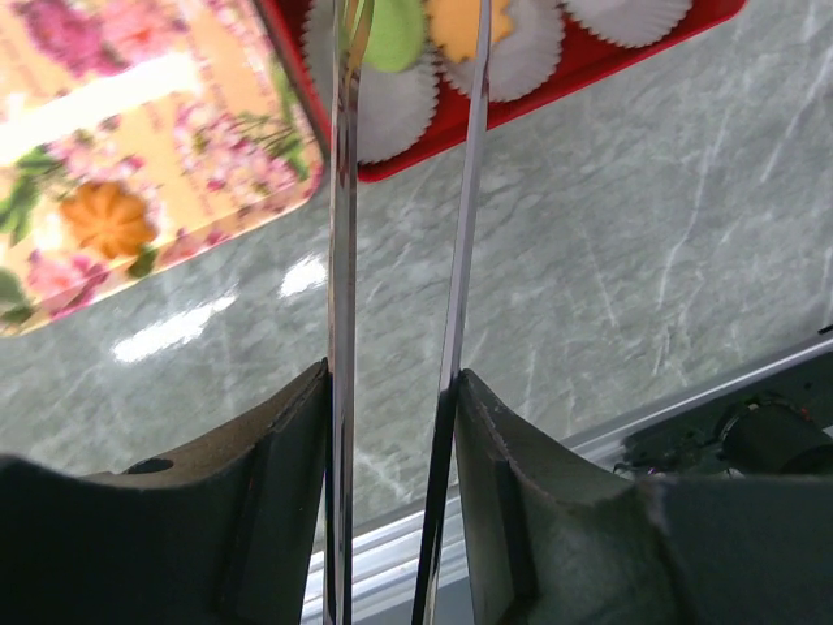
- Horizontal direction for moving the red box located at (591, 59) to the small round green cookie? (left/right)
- left
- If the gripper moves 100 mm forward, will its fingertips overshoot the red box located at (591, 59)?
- no
